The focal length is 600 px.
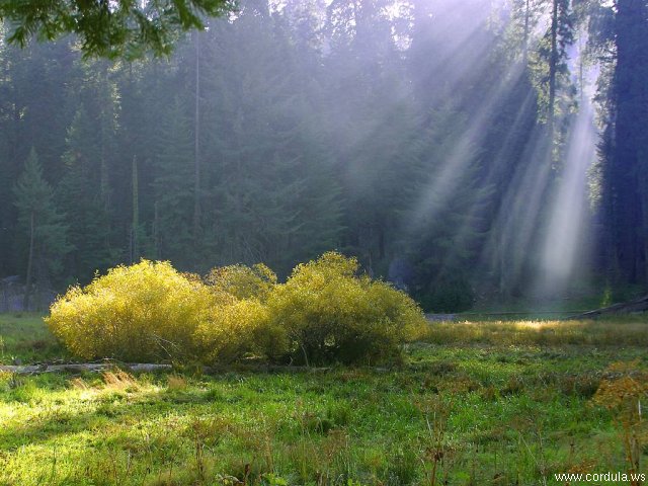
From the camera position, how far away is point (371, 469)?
20.1 ft

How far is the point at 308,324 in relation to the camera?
54.5 feet

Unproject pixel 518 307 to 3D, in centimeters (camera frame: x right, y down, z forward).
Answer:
(1360, 449, 4191)

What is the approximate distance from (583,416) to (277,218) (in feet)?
127

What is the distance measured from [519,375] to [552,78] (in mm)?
35117

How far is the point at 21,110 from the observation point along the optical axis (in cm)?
6006

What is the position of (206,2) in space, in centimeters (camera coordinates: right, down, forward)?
(-114, -233, 583)

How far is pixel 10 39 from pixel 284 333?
1198 centimetres

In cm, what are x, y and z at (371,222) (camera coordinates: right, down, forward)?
(393, -173, 5019)

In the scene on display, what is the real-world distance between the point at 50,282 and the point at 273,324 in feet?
126

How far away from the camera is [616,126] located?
4494cm

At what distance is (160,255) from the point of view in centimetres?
4891

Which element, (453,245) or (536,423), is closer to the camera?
(536,423)

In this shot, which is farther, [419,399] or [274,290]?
[274,290]

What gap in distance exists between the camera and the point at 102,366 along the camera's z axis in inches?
622

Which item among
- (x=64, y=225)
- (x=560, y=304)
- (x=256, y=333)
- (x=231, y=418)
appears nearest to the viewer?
(x=231, y=418)

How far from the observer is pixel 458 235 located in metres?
44.4

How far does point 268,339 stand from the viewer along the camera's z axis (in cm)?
1670

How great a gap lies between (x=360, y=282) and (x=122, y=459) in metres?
13.3

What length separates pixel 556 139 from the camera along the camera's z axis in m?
44.9

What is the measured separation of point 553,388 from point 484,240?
37.1m

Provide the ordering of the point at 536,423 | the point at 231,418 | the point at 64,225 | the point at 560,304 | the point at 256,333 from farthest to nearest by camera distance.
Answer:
the point at 64,225
the point at 560,304
the point at 256,333
the point at 231,418
the point at 536,423

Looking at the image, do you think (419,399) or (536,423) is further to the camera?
(419,399)
